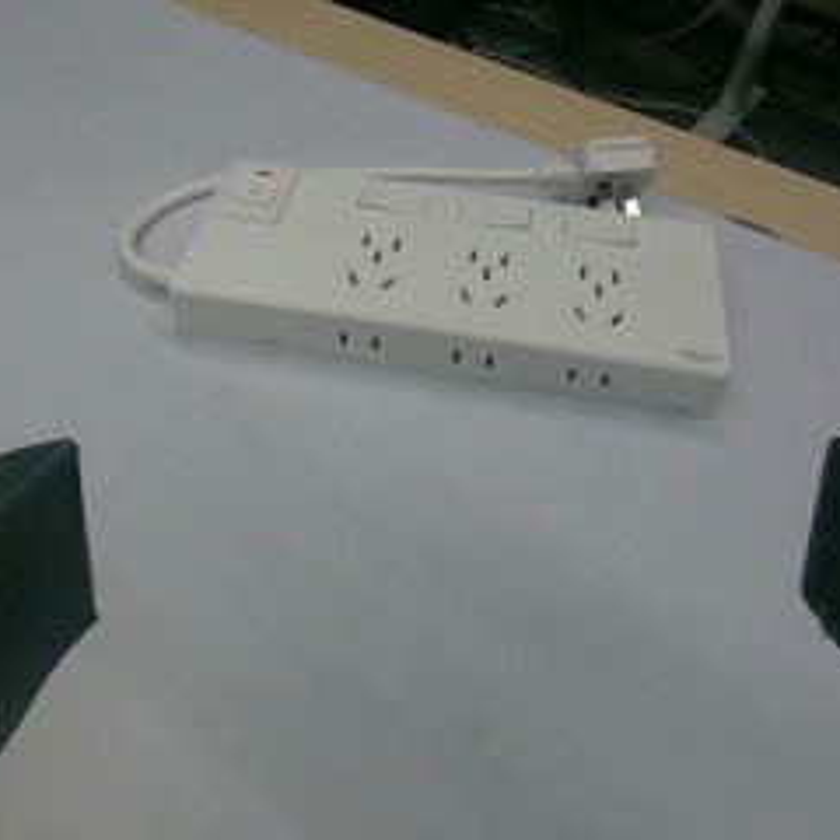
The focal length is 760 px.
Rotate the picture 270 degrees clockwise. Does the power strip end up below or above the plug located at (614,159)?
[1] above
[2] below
2
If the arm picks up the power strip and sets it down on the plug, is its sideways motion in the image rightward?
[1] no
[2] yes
2
